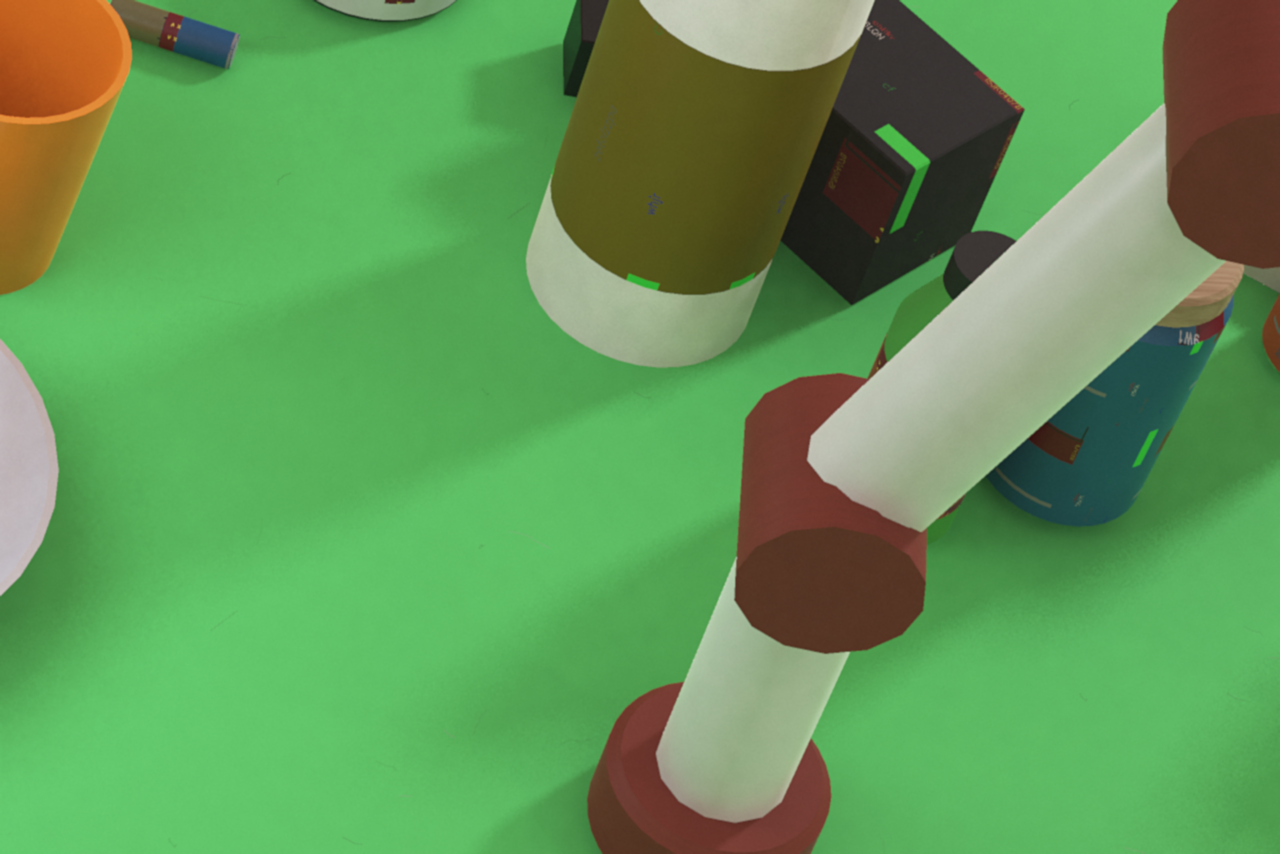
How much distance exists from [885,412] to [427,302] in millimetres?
340

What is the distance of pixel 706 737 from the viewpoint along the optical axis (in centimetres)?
137.8

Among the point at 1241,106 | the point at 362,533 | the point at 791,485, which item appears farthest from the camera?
the point at 362,533

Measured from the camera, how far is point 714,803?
4.581 ft

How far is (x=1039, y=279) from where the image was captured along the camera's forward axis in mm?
1225

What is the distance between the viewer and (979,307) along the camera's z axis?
124.5 centimetres

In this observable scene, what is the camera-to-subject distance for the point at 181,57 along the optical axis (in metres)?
1.628

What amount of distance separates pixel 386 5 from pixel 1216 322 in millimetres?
359

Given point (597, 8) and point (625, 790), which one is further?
point (597, 8)

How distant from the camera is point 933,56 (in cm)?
162.4

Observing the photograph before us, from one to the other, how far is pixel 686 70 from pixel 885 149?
132 mm

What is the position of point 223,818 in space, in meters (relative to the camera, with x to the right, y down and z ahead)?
(-0.137, 0.128, 1.397)

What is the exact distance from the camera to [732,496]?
1548mm

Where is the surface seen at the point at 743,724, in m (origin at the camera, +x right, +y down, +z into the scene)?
(0.033, 0.095, 1.366)

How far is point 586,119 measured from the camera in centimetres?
152.9

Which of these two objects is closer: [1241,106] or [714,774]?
[1241,106]

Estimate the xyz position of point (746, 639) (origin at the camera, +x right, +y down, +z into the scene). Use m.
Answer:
(0.034, 0.067, 1.342)

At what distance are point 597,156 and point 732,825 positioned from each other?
10.39 inches

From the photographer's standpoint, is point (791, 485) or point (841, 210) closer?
point (791, 485)

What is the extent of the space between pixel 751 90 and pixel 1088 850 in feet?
0.947

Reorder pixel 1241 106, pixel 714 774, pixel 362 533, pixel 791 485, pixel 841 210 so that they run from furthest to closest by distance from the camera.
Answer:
pixel 841 210
pixel 362 533
pixel 714 774
pixel 791 485
pixel 1241 106

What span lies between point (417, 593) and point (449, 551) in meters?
0.024

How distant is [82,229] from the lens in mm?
1555
